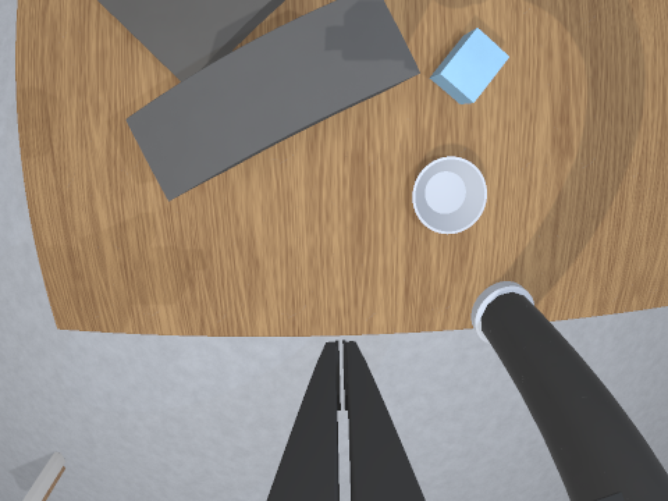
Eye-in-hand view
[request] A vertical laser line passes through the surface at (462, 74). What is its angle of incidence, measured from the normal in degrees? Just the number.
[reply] 0
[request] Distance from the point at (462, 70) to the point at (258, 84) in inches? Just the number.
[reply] 9.4
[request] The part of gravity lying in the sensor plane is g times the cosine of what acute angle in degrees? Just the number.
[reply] 72
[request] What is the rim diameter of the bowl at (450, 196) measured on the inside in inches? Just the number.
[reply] 3.3
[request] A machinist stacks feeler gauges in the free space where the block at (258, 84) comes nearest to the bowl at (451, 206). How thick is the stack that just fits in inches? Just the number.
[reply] 3.7
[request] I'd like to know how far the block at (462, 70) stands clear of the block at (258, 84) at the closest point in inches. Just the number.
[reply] 2.3
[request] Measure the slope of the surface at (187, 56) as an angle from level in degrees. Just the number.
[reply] 0
